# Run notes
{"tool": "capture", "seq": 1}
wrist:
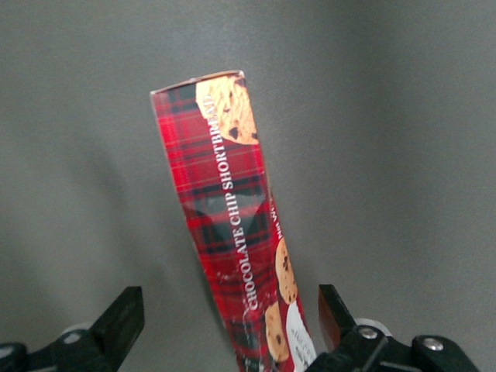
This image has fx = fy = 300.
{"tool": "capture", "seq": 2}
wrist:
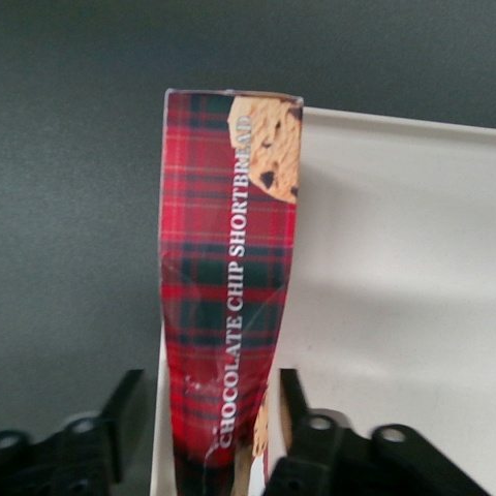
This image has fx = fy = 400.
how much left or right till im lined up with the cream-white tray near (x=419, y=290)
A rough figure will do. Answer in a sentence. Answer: The left/right displacement of the cream-white tray near (x=419, y=290) relative to the tool tip is 0.11 m to the right.
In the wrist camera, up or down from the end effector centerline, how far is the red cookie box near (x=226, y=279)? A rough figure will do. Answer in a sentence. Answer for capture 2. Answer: The up/down move of the end effector in its own frame that lines it up with the red cookie box near (x=226, y=279) is 0.05 m up.
